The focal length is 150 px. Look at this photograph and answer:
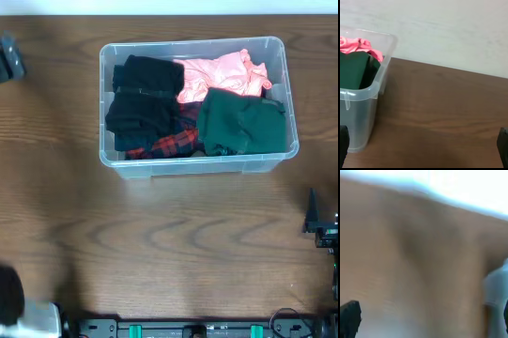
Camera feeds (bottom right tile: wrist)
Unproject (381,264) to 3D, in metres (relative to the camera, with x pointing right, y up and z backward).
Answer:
(-0.108, -0.028, -0.388)

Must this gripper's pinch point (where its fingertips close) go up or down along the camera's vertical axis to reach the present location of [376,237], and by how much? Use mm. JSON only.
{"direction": "up", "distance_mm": 78}

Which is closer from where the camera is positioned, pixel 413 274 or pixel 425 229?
pixel 413 274

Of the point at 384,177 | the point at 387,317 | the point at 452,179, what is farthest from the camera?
the point at 384,177

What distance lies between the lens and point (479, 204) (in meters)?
0.446

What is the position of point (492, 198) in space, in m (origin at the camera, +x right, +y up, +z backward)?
(0.192, 0.156, -0.415)

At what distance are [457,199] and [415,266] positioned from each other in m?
0.234

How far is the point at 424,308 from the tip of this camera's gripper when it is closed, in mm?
287

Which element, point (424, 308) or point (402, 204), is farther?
point (402, 204)

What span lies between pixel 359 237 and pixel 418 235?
0.157 metres

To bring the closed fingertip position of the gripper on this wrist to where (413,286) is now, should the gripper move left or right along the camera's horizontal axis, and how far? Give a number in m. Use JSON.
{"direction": "left", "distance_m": 0.028}

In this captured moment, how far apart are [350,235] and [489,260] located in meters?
0.387

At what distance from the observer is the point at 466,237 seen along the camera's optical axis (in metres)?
0.445

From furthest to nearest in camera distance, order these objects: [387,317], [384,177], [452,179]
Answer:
[384,177] → [452,179] → [387,317]

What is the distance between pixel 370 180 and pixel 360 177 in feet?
0.093

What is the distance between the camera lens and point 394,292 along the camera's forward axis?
37.0 cm

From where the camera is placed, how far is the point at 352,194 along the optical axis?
44.6 cm

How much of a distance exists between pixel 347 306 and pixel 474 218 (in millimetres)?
456

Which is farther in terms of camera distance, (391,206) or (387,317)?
(391,206)

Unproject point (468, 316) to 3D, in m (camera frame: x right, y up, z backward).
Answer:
(0.110, -0.156, -0.371)

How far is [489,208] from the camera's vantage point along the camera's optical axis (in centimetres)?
45.1

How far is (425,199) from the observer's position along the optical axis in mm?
471

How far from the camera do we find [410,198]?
0.466 meters

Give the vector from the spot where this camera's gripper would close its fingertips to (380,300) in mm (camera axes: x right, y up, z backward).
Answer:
(-105, -76, -265)

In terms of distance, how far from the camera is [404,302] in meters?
0.365

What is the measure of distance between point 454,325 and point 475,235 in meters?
0.258

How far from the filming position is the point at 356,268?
37.8 centimetres
